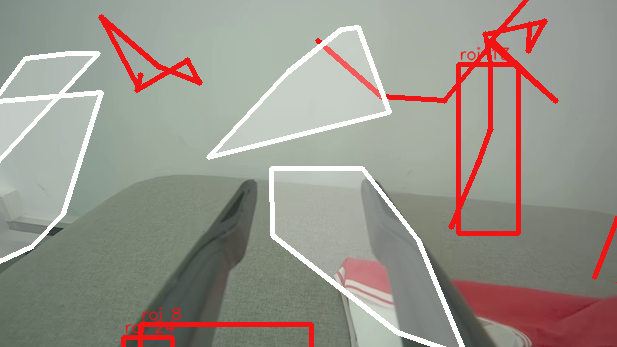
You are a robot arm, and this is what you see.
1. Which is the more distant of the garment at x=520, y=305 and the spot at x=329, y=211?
The spot at x=329, y=211.
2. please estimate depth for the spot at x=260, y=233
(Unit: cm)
34.3 centimetres.
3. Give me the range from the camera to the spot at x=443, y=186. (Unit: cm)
68.8 centimetres.
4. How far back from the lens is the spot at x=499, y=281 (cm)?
29.1 centimetres.
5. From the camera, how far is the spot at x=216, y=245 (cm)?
7.5 centimetres.
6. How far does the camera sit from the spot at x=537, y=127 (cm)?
62.0 centimetres.
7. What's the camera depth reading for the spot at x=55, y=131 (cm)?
65.2 centimetres.
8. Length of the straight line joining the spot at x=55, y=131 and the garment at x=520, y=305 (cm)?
101.6 centimetres.
